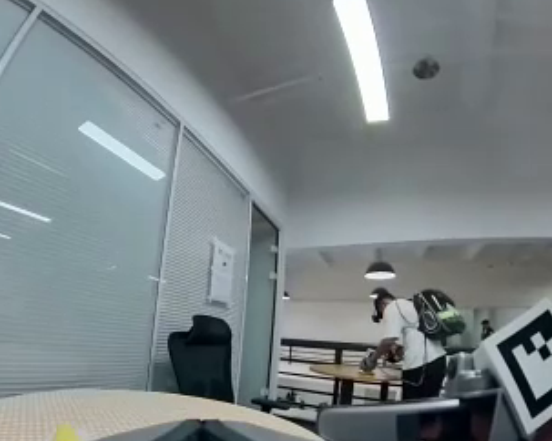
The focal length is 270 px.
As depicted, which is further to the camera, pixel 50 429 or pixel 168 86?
pixel 168 86

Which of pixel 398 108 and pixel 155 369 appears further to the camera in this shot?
pixel 398 108

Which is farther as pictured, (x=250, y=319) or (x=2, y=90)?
(x=250, y=319)

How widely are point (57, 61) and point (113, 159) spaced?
1.759 feet

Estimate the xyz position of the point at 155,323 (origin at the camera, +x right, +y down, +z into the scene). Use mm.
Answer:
(-616, 533, 1271)

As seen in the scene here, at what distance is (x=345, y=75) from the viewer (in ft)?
8.729

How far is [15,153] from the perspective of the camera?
73.0 cm

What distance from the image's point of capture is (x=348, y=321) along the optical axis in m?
4.143

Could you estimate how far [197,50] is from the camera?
7.077 ft

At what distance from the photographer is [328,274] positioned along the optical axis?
4446mm

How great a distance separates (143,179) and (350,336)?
3.798 meters

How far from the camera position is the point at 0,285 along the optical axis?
59.7 centimetres

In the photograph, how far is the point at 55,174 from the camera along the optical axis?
0.884 meters

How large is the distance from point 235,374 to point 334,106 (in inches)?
110.19

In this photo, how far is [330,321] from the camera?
4207mm

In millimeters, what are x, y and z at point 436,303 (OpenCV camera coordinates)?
(1083, 488, 1764)

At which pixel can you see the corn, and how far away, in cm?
[62,440], 30.9 cm

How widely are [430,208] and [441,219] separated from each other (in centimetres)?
16.3
